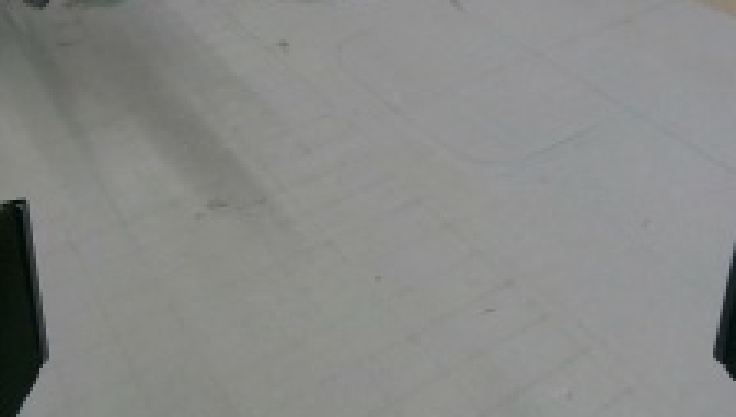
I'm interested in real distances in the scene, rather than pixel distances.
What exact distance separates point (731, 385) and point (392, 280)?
0.122 meters

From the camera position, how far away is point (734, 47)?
0.422 m

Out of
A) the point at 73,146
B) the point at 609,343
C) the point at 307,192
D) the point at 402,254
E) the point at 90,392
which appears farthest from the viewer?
the point at 73,146

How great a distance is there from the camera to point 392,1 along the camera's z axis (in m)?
0.465

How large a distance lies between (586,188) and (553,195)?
0.016m

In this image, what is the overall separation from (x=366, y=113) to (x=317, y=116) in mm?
26

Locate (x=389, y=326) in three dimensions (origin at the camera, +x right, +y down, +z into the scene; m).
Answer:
(0.007, 0.044, 0.269)

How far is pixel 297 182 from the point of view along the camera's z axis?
330 millimetres

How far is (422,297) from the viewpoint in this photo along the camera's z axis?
28.0 cm

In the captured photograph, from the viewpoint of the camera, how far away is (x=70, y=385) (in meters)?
0.246

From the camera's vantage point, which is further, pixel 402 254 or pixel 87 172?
pixel 87 172

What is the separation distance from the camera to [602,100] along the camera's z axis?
0.382 metres

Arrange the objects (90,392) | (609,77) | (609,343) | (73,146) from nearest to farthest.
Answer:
(90,392) < (609,343) < (73,146) < (609,77)

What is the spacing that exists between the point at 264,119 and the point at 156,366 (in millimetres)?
155

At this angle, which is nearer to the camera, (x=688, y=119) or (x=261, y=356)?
(x=261, y=356)

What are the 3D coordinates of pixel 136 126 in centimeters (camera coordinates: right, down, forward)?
(-12.0, -4.3, 36.1)

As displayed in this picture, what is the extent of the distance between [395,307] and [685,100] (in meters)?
0.208

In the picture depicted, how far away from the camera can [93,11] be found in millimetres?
455

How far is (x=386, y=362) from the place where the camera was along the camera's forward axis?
258 mm

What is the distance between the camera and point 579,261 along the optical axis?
0.296 metres

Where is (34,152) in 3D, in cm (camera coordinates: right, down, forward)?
(-16.8, -2.8, 34.4)

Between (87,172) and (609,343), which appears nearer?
(609,343)

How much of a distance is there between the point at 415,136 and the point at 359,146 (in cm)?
2.9
